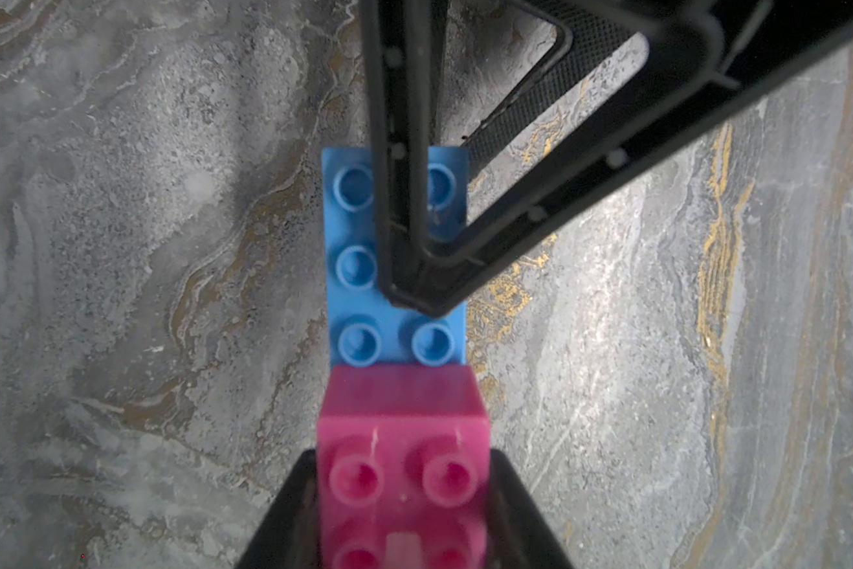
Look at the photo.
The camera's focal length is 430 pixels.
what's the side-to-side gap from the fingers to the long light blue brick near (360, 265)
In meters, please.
left 0.010m
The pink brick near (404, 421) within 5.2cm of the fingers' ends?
yes
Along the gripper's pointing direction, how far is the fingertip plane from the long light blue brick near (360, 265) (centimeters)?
1.7cm
